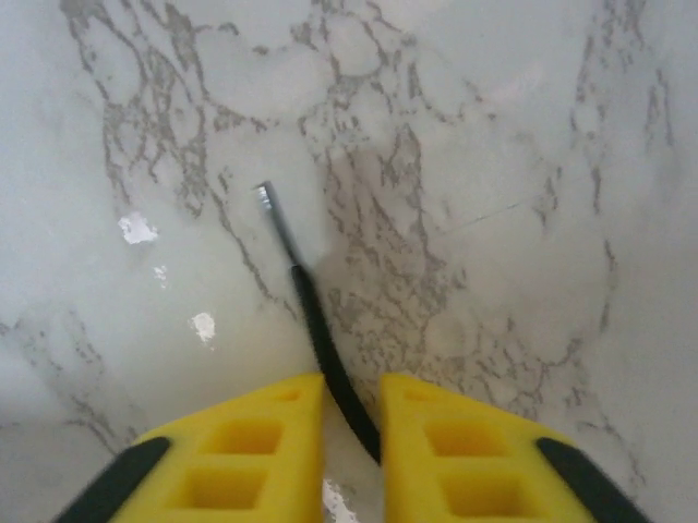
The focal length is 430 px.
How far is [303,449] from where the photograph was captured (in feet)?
0.205

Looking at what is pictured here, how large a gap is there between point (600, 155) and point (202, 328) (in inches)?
3.49

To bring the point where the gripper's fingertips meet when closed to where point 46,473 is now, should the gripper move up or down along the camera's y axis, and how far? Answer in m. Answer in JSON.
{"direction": "down", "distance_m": 0.017}

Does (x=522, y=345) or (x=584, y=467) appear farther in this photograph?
(x=522, y=345)

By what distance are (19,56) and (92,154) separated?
21mm

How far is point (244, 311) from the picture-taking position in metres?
0.088

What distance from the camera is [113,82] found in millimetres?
79

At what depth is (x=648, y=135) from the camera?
8.5cm

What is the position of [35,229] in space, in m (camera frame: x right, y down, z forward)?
(-0.062, -0.006, 0.084)

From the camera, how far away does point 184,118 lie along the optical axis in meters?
0.081

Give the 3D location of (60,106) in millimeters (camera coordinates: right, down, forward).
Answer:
(-54, -29, 80)

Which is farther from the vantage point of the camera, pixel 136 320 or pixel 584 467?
pixel 136 320

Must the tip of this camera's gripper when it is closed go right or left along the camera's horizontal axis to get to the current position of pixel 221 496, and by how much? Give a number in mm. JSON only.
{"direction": "left", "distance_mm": 19}

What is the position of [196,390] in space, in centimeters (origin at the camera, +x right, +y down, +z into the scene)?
(-3.2, 2.8, 9.1)

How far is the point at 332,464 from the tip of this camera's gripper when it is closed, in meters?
0.017

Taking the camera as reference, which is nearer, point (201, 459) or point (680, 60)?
point (201, 459)

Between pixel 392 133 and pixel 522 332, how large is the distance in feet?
0.165

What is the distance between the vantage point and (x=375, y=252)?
87mm

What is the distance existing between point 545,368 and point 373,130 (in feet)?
0.208

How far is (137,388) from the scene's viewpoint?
9.0 centimetres

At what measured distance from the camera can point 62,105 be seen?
3.14 inches

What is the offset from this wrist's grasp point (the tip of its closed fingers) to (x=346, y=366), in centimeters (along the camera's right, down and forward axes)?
(-0.1, -0.7, -0.4)

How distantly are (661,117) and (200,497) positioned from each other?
4.22 inches

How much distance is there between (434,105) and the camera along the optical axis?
0.082 meters

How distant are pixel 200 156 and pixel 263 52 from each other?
0.90 inches
